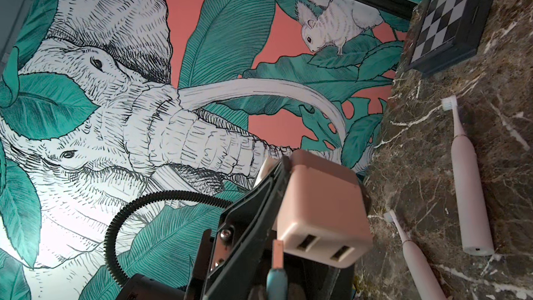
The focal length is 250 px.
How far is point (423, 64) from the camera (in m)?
0.441
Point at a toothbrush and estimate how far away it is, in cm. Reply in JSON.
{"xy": [476, 243], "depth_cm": 24.3}
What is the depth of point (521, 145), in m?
0.252
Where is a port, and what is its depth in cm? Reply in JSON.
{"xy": [344, 251], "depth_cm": 12.1}
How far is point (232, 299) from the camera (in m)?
0.132
